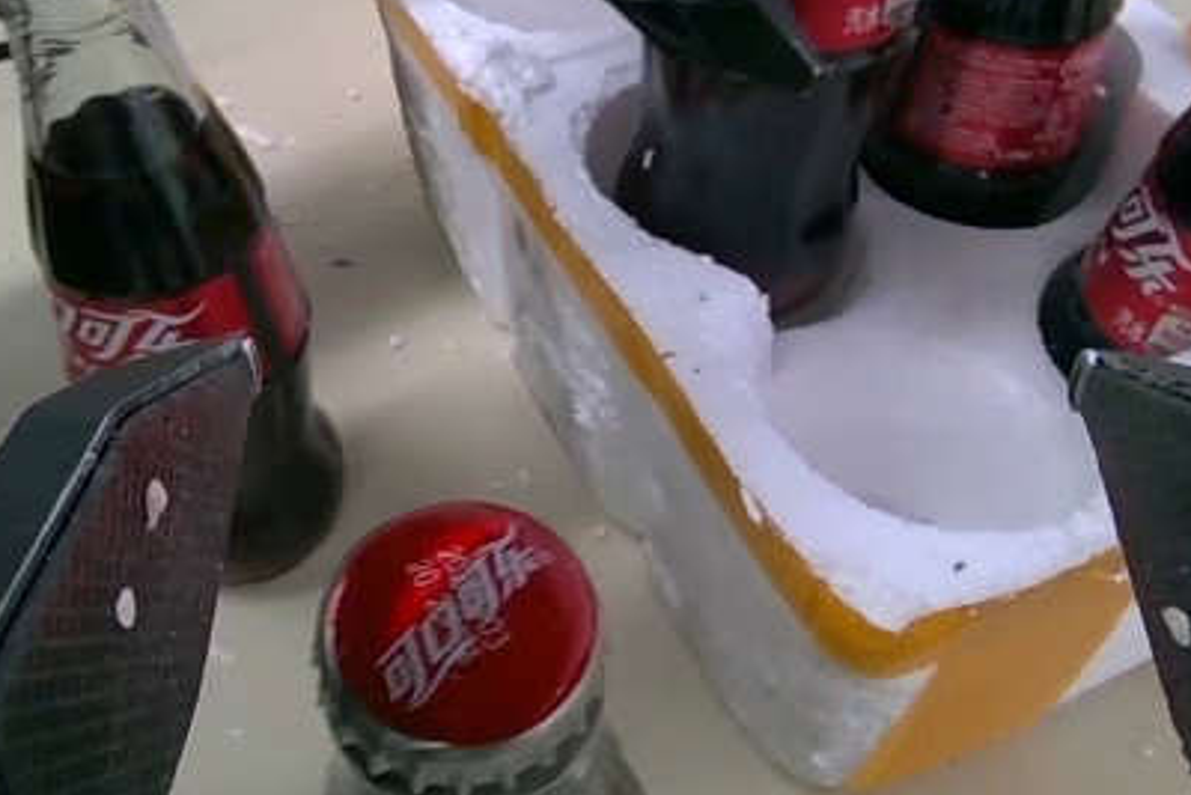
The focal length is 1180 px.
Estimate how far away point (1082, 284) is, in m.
0.268
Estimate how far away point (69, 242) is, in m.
0.237
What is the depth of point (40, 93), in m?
0.221
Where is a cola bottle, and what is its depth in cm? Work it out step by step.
Pixel: (156, 233)
Edges: (44, 260), (263, 202)
Apparent size = √((263 − 44)² + (260 − 202)²) = 227 px
Actual size ≈ 4.6 cm
Depth = focal length × actual size ÷ apparent size = 1180 × 4.6 ÷ 227 = 23.9 cm
